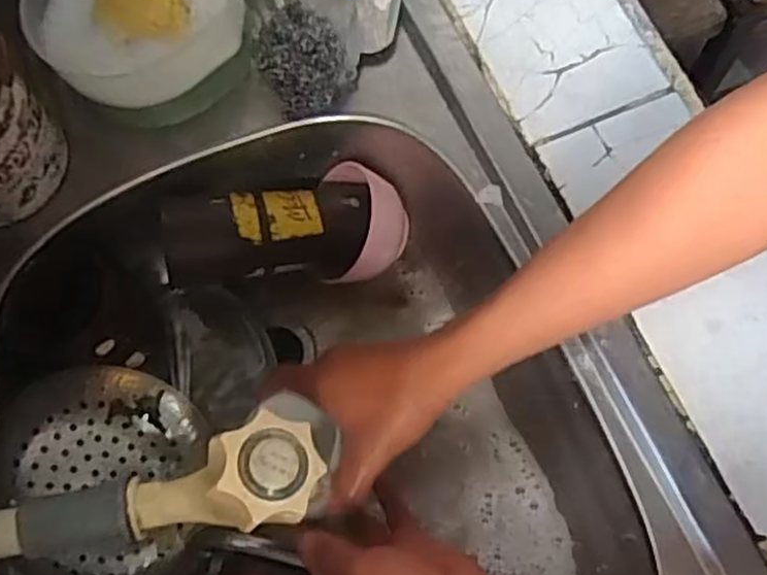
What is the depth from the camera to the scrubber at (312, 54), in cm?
55.3
